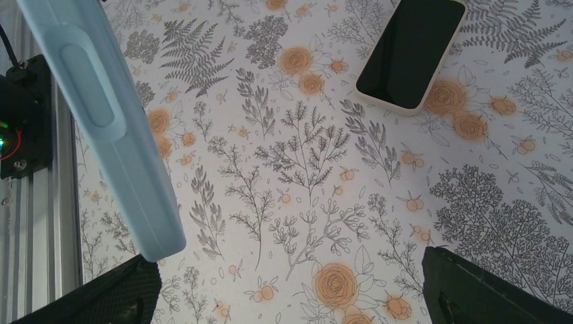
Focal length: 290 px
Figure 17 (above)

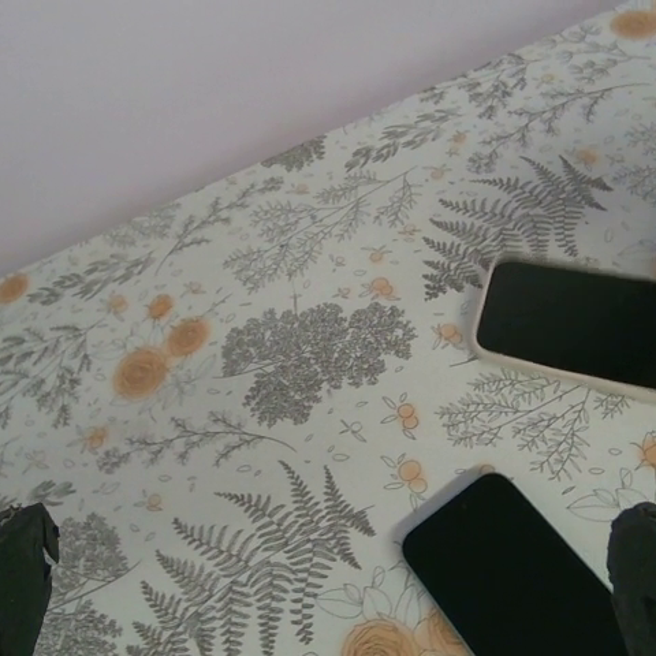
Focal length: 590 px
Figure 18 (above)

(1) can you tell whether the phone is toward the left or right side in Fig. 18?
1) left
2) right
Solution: 2
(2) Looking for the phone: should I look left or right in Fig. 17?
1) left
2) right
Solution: 2
